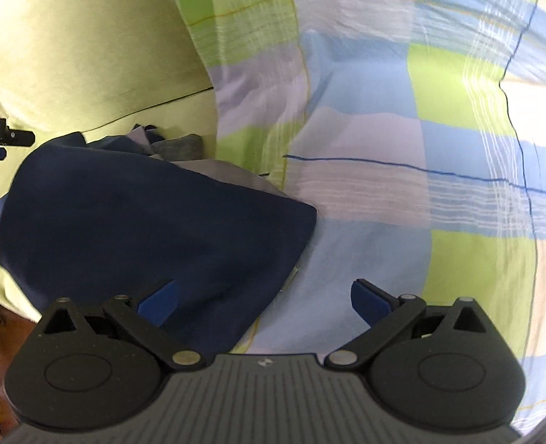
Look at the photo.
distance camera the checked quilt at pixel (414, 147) 26.2 centimetres.
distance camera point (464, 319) 7.5 centimetres.
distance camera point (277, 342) 23.3 centimetres.
